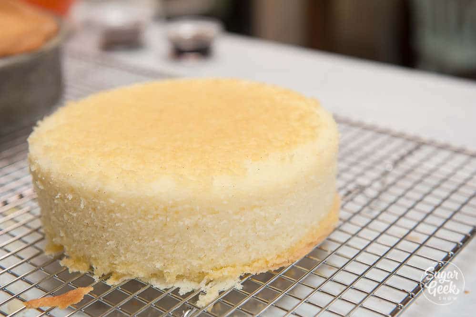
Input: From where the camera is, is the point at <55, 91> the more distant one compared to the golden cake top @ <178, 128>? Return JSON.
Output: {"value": true}
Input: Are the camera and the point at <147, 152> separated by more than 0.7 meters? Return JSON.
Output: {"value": false}
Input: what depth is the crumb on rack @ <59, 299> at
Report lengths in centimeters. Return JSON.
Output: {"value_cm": 44.8}
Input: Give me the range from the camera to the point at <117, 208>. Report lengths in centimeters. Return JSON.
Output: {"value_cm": 45.6}
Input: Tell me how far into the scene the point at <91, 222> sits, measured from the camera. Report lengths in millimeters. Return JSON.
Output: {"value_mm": 468}
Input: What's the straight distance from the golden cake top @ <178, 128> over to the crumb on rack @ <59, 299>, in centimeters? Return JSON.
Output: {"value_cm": 13.0}
